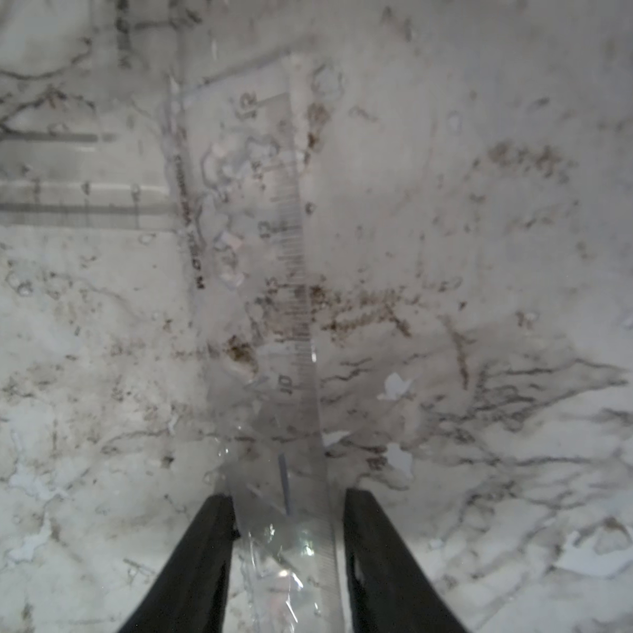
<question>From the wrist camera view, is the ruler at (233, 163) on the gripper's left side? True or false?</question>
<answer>True.</answer>
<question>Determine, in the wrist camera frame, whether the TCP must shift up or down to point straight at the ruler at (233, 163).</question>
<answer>Up.</answer>
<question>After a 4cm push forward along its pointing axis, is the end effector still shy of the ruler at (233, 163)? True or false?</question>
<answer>False.</answer>
